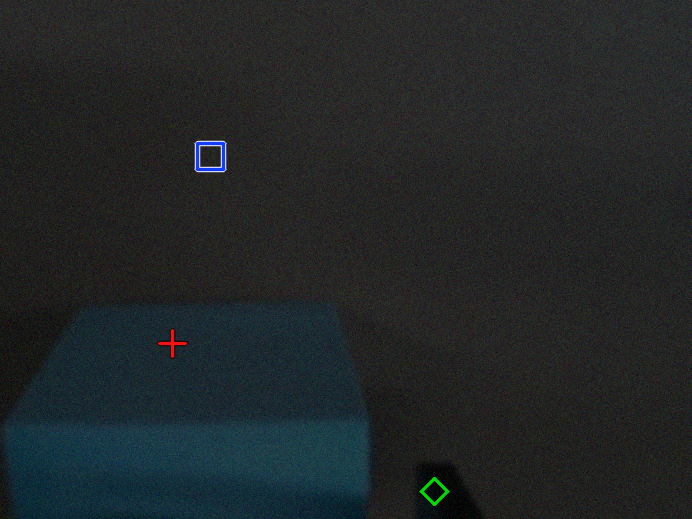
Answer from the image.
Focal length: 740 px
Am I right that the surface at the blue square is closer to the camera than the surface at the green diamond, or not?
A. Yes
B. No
B. No

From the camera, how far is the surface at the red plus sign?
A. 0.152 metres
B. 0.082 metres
A. 0.152 metres

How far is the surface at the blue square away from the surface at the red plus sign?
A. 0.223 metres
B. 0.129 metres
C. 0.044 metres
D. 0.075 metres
C. 0.044 metres

